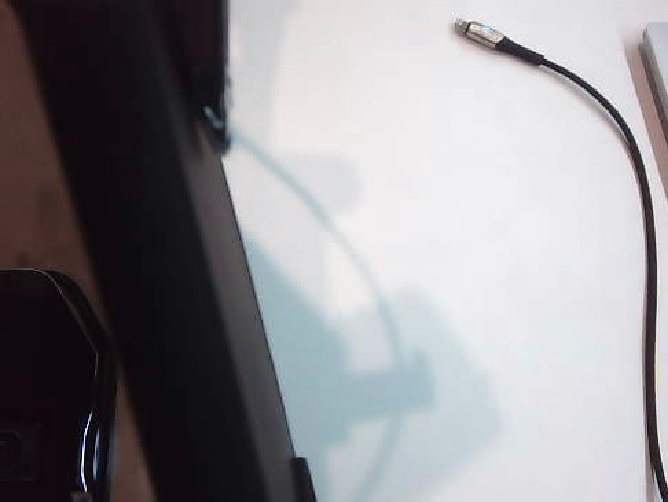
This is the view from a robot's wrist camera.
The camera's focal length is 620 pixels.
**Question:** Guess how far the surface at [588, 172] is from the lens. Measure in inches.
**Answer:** Around 13.1 inches.

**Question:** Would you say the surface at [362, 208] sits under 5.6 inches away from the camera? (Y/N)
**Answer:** N.

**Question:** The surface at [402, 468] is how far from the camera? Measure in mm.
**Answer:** Around 267 millimeters.

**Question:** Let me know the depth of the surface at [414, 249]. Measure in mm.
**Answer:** Around 304 millimeters.

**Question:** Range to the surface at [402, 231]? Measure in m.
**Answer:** Around 0.307 meters.

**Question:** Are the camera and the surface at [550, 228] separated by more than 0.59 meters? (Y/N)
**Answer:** N.

